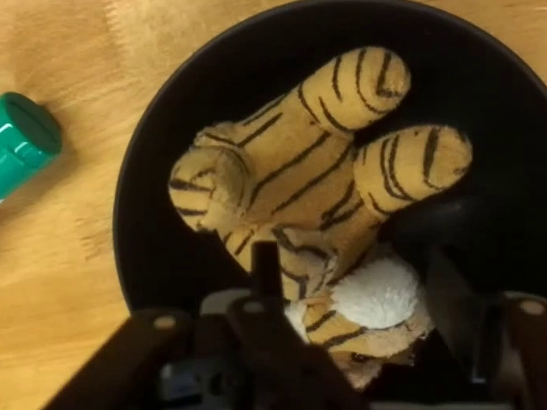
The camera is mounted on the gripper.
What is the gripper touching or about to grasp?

a striped plush toy

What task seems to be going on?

moving a toy into or out of a dish

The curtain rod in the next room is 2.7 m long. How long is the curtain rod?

The curtain rod is 2.7 m long.

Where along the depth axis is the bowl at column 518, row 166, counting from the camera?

around 22.5 centimeters

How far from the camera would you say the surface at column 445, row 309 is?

around 16.0 centimeters

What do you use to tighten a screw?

a screwdriver

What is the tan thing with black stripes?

a stuffed toy tiger

